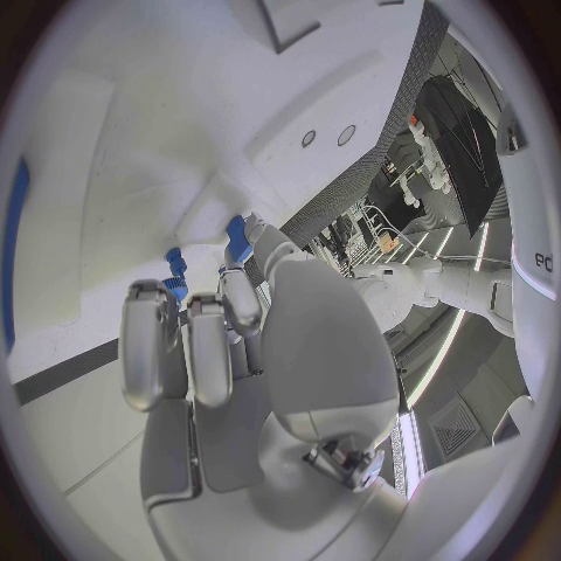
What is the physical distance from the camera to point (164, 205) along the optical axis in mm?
73

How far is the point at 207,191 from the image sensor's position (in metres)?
0.089

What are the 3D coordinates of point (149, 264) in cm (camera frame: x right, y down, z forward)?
(-10.0, -1.1, 10.1)

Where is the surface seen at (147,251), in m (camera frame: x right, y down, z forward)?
(-0.091, -0.017, 0.091)

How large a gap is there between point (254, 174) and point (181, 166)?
5.4 centimetres

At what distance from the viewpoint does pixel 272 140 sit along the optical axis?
82 millimetres

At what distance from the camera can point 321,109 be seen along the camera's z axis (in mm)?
76

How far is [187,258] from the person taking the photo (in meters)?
0.139

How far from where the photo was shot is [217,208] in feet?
0.355

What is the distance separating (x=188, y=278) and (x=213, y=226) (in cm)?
8.3

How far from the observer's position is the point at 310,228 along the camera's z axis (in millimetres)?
404

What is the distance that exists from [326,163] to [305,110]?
82 millimetres

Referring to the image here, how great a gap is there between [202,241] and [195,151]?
7.8 cm

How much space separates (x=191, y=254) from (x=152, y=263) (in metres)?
0.039

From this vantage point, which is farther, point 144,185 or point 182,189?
point 182,189

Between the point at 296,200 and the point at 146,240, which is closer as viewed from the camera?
the point at 146,240

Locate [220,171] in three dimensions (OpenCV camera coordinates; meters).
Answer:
(-0.033, -0.053, 0.083)

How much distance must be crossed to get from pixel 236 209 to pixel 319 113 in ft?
0.284

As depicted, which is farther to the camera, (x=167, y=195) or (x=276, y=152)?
(x=276, y=152)

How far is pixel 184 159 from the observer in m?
0.061

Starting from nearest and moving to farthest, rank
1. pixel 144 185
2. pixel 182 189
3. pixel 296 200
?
pixel 144 185 → pixel 182 189 → pixel 296 200

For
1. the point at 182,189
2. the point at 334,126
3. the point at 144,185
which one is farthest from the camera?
the point at 334,126

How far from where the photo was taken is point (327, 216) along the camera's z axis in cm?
41.8
